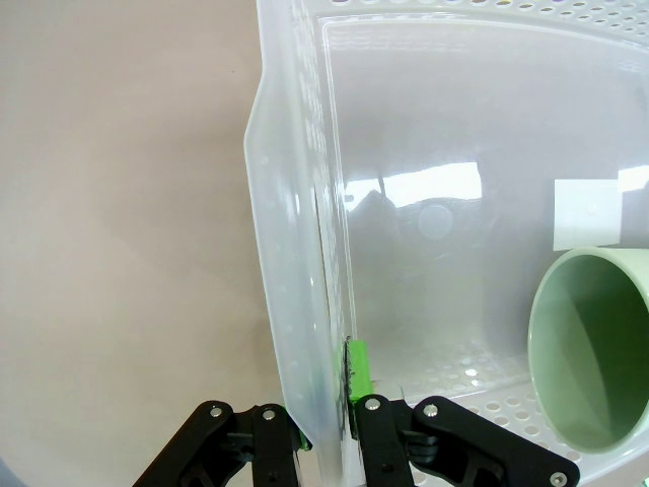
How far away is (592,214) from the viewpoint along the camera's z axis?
0.163 meters

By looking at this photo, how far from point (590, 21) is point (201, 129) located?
0.212 metres

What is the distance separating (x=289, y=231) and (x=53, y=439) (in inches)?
12.98

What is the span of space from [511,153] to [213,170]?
0.467ft

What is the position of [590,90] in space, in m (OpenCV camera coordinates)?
(0.143, -0.085, 0.147)

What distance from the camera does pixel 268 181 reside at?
0.250ft

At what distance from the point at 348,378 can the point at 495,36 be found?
167 millimetres

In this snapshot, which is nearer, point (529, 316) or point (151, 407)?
point (529, 316)

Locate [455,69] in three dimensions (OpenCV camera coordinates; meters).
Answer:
(0.061, -0.083, 0.150)

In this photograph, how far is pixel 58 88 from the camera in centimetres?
15.5

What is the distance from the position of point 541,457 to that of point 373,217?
122 millimetres

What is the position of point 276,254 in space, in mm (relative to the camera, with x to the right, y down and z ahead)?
(-11, 1, 80)

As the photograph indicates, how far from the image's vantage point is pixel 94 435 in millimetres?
221

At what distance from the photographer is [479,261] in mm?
171

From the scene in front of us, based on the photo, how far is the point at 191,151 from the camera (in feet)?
0.529

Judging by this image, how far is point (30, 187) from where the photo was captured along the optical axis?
0.562 ft

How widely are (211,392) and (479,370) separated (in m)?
0.153

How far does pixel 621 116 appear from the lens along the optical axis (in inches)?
5.81

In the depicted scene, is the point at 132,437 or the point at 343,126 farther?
the point at 132,437

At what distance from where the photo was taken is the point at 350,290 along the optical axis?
17.6 cm

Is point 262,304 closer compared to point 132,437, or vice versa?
point 262,304
